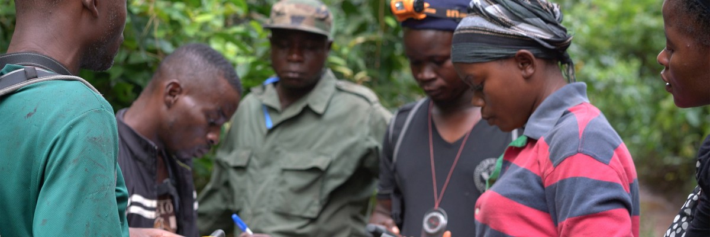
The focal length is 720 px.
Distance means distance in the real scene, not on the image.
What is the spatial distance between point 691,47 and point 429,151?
1.51m

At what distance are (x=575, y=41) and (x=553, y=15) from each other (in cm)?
519

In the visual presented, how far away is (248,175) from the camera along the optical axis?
3.68m

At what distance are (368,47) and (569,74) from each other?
2580mm

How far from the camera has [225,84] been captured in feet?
10.0

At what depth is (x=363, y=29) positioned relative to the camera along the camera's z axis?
15.7ft

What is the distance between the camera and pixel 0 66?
1.64m

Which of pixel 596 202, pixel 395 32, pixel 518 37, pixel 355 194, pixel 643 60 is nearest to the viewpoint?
pixel 596 202

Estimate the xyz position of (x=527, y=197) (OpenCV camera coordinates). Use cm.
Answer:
(49, 23, 205)

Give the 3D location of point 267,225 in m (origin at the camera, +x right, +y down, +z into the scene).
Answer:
(-0.43, 0.53, 3.54)

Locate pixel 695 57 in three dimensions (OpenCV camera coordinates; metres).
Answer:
(0.82, -0.15, 1.73)

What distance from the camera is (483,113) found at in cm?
239

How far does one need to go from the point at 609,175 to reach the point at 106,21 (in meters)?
1.35

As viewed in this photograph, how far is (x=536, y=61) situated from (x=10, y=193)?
1557mm

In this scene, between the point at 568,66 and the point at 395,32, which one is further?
the point at 395,32

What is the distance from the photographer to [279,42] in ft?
12.2

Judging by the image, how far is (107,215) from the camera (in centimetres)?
158

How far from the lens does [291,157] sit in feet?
12.0

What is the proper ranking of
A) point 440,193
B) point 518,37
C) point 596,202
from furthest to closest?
point 440,193 > point 518,37 > point 596,202

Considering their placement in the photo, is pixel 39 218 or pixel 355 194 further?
pixel 355 194

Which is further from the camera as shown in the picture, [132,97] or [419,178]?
[132,97]

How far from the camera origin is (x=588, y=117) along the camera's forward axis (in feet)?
6.78

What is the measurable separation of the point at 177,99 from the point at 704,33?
2.00 metres
